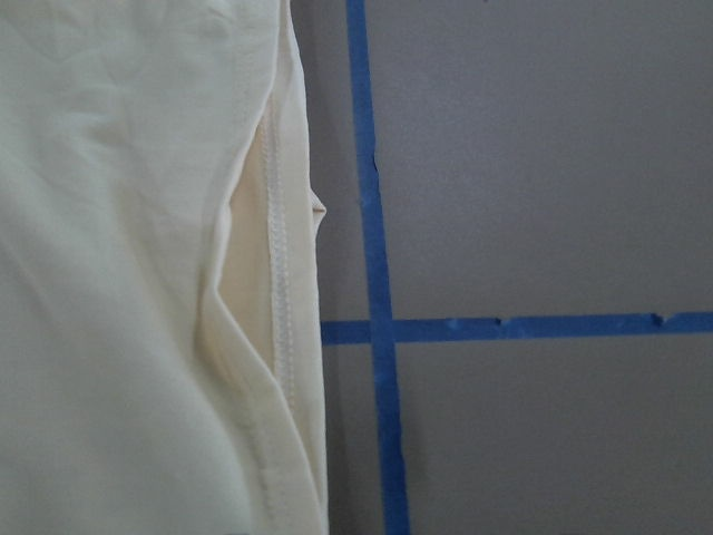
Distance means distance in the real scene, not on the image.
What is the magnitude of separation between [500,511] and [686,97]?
239 mm

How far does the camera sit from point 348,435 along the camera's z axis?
200 millimetres

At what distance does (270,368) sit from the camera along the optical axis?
7.72 inches

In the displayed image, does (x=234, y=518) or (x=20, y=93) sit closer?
(x=234, y=518)

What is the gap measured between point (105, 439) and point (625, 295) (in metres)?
0.224

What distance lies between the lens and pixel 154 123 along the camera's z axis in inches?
8.78

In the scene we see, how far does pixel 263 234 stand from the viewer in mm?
214

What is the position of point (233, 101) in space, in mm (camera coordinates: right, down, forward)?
(-56, -73, 230)

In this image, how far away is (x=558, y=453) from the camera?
206mm

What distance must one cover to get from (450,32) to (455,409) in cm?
19.4

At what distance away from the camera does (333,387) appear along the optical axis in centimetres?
20.6

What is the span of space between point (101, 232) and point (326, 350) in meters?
0.101

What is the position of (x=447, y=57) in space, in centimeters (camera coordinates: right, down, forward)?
(4.7, -10.9, 26.9)

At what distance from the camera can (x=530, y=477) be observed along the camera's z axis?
0.202 metres

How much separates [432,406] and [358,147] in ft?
0.401

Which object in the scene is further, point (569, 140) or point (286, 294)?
point (569, 140)

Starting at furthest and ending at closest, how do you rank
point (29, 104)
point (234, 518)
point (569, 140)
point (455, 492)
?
point (569, 140) → point (29, 104) → point (455, 492) → point (234, 518)

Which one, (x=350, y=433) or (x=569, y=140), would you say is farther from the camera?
(x=569, y=140)

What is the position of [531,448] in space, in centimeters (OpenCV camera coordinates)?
(7.0, 7.3, 20.6)

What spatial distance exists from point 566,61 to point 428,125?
9.2cm

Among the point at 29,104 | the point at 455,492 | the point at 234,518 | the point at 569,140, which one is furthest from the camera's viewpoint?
the point at 569,140

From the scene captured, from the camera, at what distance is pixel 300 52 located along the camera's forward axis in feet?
0.846

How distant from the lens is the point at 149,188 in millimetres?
212
